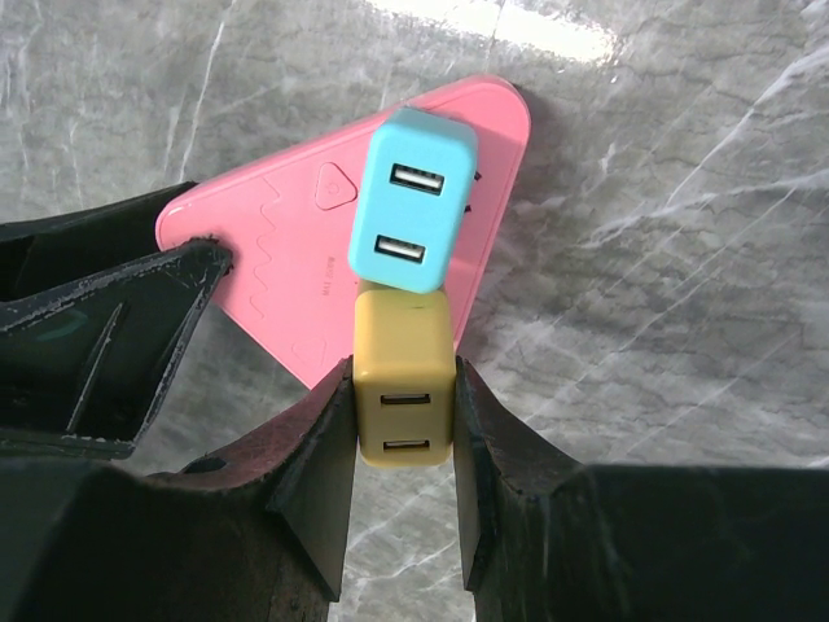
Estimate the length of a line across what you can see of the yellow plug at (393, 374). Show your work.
Physical span ≈ 2.5 cm
Opposite edges: (352, 374), (455, 374)
Span in the image = 455 − 352 = 103 px
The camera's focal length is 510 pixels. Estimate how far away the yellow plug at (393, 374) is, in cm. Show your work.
Distance from the camera = focal length × physical span ÷ span in the image = 510 × 2.5 ÷ 103 = 12.4 cm
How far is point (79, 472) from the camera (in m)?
0.034
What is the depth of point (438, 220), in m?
0.125
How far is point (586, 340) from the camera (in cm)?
19.8
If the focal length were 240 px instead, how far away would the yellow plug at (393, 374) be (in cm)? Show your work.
Distance from the camera = focal length × physical span ÷ span in the image = 240 × 2.5 ÷ 103 = 5.8 cm
